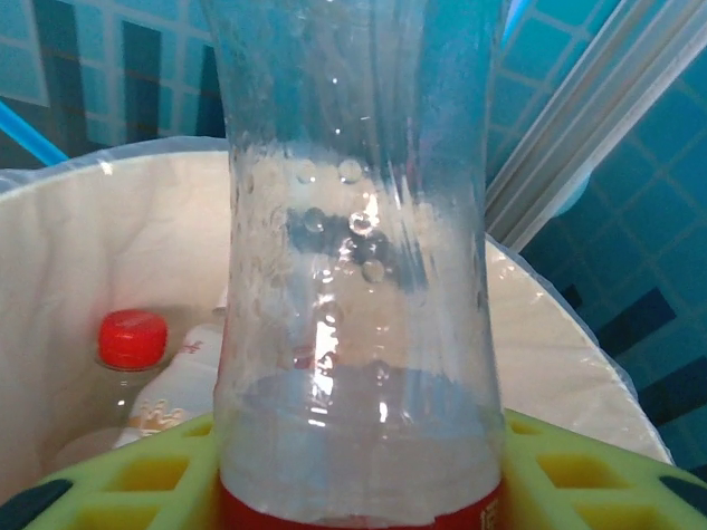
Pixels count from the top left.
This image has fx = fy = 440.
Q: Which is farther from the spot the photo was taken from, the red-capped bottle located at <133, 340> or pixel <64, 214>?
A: The red-capped bottle located at <133, 340>
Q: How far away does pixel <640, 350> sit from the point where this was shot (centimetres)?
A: 24.3 centimeters
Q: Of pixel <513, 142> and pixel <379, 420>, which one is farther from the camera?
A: Pixel <513, 142>
